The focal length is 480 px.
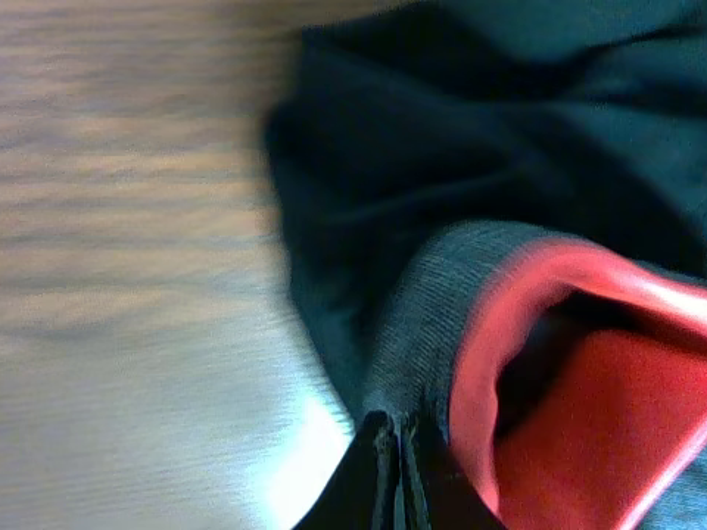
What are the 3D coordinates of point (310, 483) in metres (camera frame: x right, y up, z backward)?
(-0.017, -0.089, -0.196)

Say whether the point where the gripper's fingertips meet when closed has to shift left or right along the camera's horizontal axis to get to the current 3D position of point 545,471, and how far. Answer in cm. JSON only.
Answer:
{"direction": "right", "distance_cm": 3.7}

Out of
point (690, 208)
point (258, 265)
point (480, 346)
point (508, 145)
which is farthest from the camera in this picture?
point (258, 265)

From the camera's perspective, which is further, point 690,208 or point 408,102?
point 408,102

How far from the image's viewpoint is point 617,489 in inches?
3.77

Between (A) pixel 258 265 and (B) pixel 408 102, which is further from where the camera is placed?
(A) pixel 258 265

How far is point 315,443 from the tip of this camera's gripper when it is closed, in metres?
0.108

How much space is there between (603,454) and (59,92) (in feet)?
0.647

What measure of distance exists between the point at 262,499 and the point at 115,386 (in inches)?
2.85

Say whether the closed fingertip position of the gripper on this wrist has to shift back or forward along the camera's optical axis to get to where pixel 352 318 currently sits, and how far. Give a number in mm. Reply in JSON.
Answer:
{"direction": "forward", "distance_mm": 59}

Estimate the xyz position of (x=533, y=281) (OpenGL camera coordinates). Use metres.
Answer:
(0.033, -0.003, -0.084)

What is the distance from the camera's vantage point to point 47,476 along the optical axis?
0.191 meters

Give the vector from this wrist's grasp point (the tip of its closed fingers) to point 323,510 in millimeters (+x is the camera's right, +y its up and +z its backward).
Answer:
(-12, 4, 36)

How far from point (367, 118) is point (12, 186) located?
124 millimetres

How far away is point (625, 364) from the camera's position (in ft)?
0.382

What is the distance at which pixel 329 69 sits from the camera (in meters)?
0.163

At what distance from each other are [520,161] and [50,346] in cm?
18.0

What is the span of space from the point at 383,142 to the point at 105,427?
14.9cm

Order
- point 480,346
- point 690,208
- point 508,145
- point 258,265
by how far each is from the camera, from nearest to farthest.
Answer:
point 480,346
point 690,208
point 508,145
point 258,265

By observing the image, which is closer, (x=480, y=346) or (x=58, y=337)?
(x=480, y=346)

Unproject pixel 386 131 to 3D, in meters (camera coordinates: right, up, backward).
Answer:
(0.011, 0.045, -0.161)

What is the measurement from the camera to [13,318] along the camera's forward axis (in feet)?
0.596

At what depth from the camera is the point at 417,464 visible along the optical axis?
0.228ft

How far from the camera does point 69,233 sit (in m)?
0.177

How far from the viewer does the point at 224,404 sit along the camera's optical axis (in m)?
0.189

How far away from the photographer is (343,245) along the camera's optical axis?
15.8 cm

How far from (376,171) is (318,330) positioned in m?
0.058
